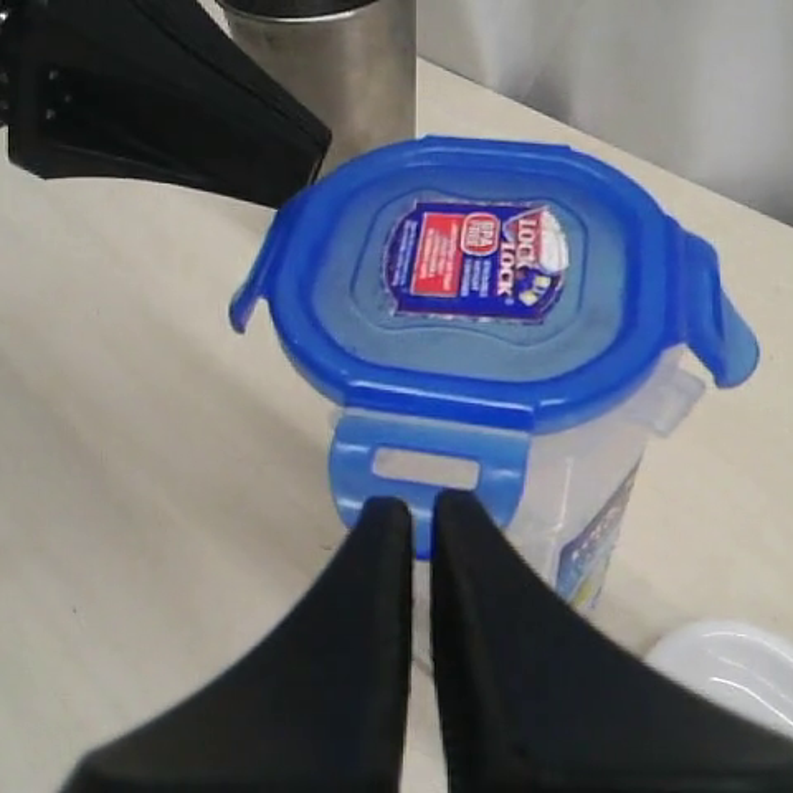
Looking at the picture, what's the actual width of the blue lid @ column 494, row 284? ~3.5 in
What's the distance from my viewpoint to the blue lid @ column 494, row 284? ~6.4 in
